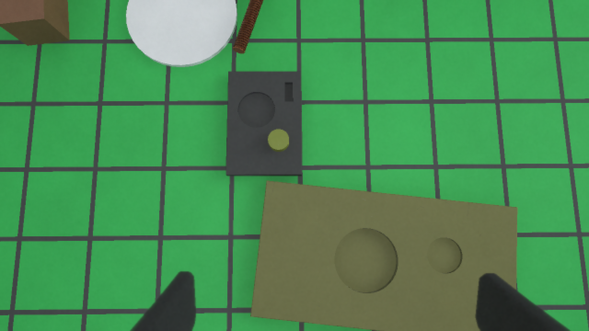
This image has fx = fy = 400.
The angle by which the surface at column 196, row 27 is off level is 0°.
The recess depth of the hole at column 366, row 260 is 0.2 inches.
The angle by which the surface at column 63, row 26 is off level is 90°.
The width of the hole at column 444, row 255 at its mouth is 1.0 inches.
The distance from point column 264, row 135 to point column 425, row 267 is 5.9 inches.
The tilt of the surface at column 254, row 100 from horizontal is 0°.
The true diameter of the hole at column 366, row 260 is 1.8 inches.
